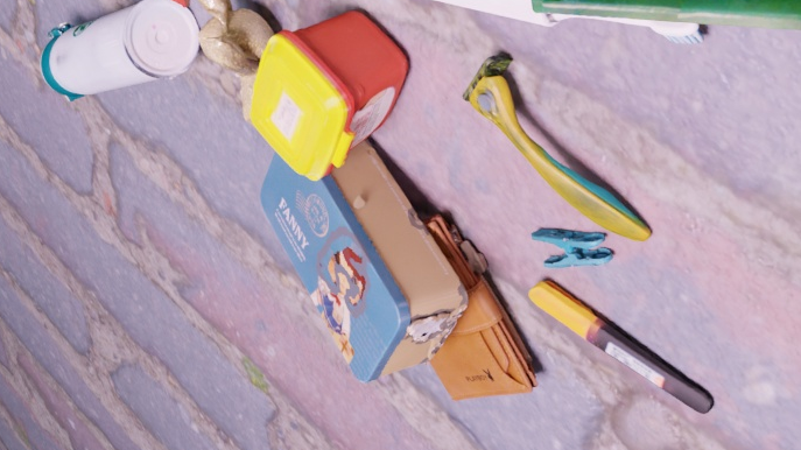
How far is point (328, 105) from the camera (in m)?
0.65
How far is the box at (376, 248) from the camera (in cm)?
73.1
